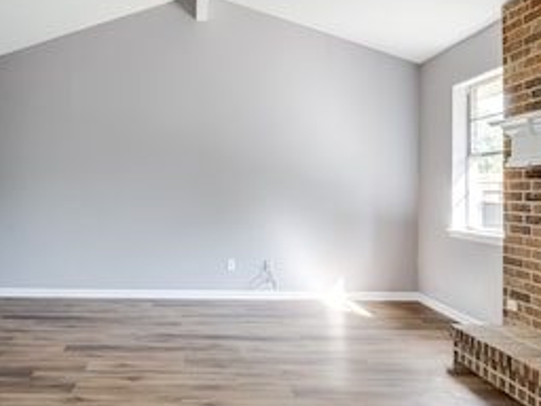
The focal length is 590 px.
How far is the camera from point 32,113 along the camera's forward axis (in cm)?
567

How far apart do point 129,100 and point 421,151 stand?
294 centimetres

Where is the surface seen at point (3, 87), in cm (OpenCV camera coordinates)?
(-271, -117, 564)

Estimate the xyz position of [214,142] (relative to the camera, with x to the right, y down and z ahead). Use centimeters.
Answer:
(-59, -61, 588)

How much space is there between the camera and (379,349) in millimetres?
4196

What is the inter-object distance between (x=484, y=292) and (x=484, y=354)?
1389 millimetres

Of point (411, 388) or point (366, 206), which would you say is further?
point (366, 206)

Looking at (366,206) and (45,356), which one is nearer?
(45,356)

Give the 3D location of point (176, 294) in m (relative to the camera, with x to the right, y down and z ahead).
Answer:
(-0.96, 0.90, 5.82)

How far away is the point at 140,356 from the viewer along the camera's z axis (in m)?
3.84

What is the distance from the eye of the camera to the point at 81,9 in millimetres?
5186

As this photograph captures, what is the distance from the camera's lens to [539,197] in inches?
154

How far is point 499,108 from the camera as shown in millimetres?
4946

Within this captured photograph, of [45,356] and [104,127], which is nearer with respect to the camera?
[45,356]

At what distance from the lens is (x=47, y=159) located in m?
5.70

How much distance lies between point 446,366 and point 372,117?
293 cm

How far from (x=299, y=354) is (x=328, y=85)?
2983 mm

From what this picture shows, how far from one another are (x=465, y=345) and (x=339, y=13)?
3058 mm

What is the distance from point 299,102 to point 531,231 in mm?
2688

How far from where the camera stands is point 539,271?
154 inches

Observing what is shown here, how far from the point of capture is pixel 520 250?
4.12 metres

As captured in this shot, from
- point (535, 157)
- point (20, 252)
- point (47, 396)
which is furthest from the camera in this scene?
point (20, 252)

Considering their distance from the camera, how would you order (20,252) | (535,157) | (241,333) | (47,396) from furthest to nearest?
(20,252)
(241,333)
(535,157)
(47,396)
